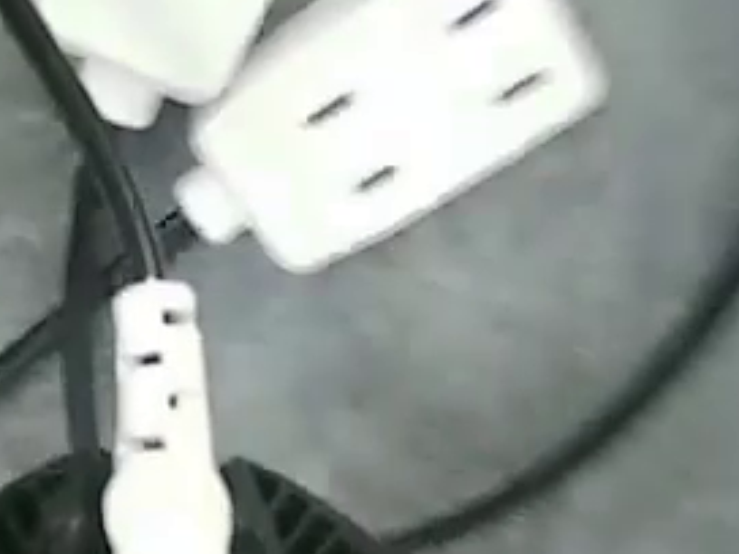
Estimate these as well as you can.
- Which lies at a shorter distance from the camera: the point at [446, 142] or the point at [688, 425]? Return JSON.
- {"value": "point at [446, 142]"}
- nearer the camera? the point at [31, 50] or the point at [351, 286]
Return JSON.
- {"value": "point at [31, 50]"}
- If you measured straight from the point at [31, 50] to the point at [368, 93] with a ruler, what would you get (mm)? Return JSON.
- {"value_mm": 44}
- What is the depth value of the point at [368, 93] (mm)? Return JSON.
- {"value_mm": 164}
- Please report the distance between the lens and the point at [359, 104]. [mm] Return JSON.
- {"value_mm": 165}
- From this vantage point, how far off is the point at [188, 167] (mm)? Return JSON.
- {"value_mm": 183}
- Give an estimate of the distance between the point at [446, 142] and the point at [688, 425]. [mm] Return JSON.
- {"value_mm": 80}
